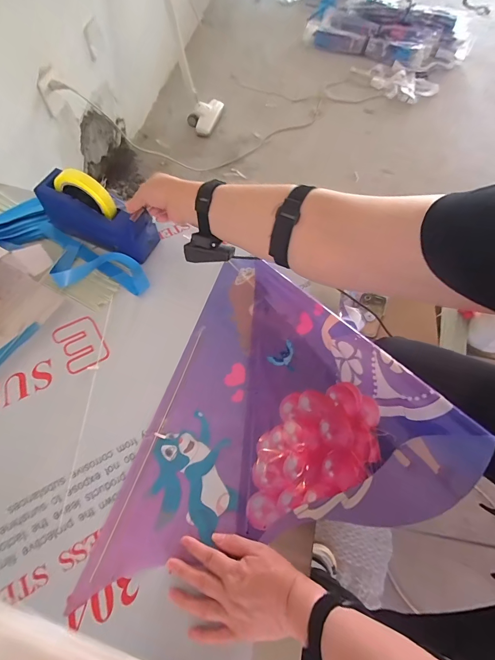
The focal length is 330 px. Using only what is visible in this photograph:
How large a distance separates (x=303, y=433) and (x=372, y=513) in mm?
138

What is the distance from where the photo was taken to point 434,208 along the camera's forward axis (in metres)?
0.27

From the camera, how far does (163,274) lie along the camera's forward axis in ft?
1.97

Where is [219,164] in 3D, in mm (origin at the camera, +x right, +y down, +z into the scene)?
(-127, -728, 1436)

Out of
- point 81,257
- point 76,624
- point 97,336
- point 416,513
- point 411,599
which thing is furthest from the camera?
point 411,599

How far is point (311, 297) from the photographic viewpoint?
1.857 feet

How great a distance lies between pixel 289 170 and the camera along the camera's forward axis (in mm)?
1457

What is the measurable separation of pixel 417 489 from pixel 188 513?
1.057 feet

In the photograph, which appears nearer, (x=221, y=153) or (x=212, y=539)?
(x=212, y=539)

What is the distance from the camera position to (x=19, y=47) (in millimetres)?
805

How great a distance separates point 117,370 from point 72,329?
111 millimetres

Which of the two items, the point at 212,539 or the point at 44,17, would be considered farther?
the point at 44,17

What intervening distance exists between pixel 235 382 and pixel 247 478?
0.14 meters

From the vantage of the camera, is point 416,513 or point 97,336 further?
point 97,336

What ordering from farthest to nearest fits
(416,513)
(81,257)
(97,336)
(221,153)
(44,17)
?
(221,153) > (44,17) > (81,257) > (97,336) > (416,513)

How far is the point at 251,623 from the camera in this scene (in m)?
0.38

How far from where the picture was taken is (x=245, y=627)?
376 mm

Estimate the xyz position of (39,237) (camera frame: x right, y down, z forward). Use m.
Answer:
(-0.395, -0.175, 0.606)

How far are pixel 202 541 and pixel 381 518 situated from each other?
24.8 centimetres

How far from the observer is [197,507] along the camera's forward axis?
1.474 ft

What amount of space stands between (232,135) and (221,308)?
118.8 centimetres

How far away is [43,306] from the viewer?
56.0cm

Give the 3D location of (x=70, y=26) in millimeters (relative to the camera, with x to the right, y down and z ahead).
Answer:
(-513, -878, 922)
